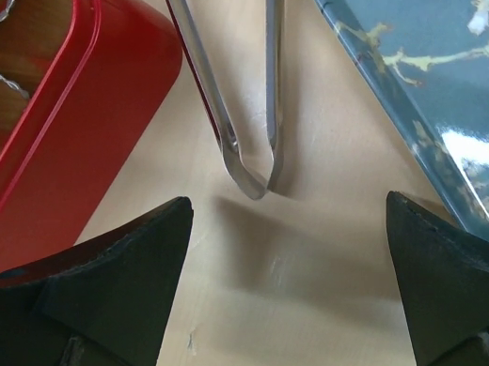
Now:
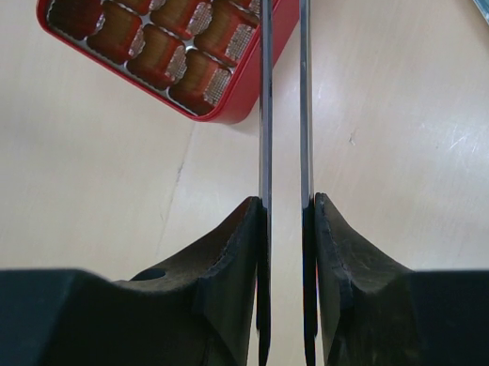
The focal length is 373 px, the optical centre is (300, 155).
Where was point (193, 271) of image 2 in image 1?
on the gripper
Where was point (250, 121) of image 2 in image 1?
hidden
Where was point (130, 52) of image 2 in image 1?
out of view
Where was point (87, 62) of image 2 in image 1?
out of view
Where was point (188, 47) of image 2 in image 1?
out of view
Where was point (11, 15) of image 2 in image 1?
out of view
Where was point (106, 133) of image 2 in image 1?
out of view
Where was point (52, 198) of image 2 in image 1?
out of view
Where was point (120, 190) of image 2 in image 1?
out of view
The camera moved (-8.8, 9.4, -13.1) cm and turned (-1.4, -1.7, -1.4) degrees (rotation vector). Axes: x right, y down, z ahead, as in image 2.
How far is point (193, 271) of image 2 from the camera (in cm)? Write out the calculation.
In image 1: it moves with the camera, so can't triangulate
Estimated depth ≈ 7.5 cm
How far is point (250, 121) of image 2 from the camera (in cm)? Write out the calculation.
In image 1: hidden, so can't triangulate
Estimated depth ≈ 32.2 cm
